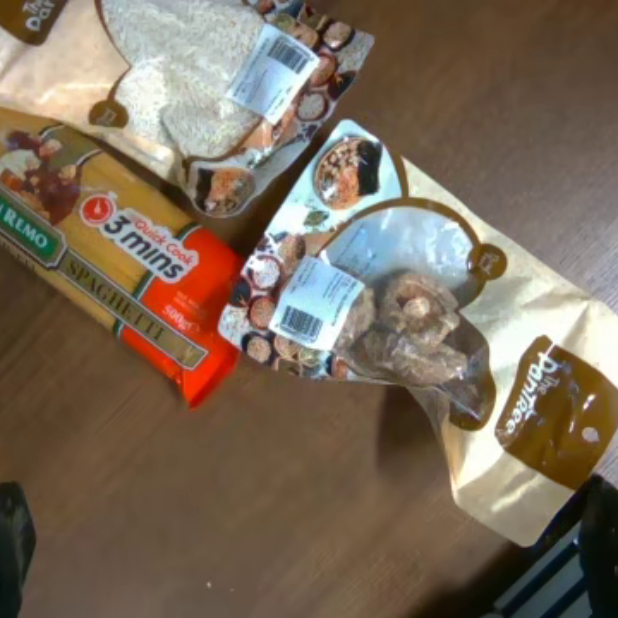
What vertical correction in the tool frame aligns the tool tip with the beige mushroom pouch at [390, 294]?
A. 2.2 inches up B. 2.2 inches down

B. 2.2 inches down

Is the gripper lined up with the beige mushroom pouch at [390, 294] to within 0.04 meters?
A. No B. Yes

A. No

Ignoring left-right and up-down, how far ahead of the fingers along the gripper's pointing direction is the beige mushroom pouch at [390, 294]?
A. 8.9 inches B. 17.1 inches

A. 8.9 inches

